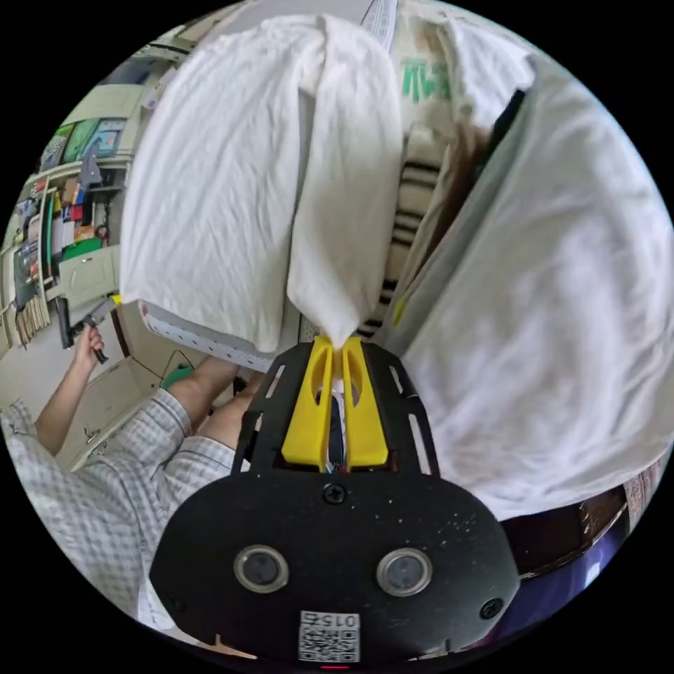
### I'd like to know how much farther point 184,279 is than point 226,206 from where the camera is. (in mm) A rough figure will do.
63

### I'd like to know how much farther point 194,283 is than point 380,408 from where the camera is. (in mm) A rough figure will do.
189

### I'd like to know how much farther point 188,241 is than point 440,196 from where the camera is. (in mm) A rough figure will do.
89

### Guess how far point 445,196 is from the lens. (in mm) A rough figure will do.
144

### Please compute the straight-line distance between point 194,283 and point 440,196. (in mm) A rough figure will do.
358

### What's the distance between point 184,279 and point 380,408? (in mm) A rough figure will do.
361

